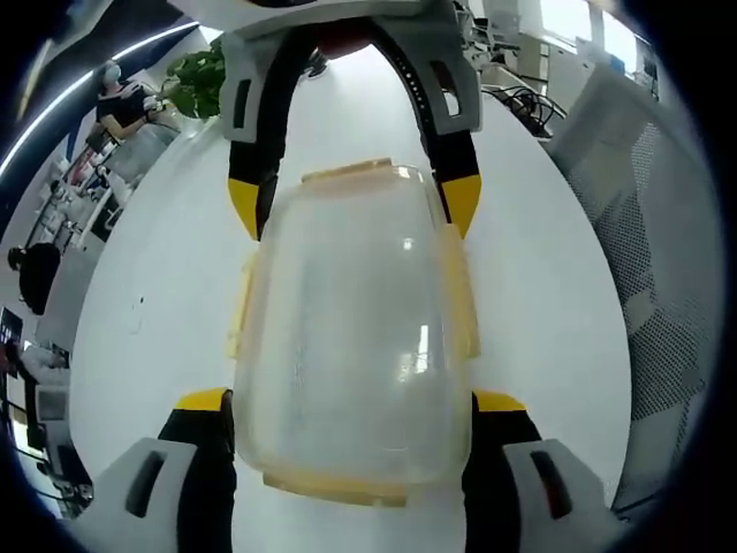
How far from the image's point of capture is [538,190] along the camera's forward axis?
19.3cm

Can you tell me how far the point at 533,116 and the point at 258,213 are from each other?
610 mm

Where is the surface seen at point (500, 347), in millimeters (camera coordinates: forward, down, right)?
(147, 48, 96)

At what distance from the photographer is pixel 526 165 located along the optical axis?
0.211 meters

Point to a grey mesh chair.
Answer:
(646, 254)

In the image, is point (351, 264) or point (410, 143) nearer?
point (351, 264)

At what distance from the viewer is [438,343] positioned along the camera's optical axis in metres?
0.141

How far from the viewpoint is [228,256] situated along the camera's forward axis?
0.820 ft

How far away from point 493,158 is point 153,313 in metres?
0.486

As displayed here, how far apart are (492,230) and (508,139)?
0.534 feet

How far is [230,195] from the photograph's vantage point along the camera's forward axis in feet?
0.387

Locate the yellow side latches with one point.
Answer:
(458, 294)

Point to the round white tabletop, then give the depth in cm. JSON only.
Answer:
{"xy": [161, 300], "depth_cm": 25.8}

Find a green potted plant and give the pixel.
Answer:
(194,81)

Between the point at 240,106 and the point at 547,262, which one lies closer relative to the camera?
the point at 240,106

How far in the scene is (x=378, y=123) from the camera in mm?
302

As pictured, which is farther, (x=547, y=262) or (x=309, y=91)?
(x=309, y=91)

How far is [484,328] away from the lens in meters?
0.156

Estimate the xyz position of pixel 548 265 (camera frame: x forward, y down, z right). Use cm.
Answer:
(16.1, -1.1, 15.5)

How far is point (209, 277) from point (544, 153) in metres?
0.437

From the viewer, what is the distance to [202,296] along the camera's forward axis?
23.5 centimetres
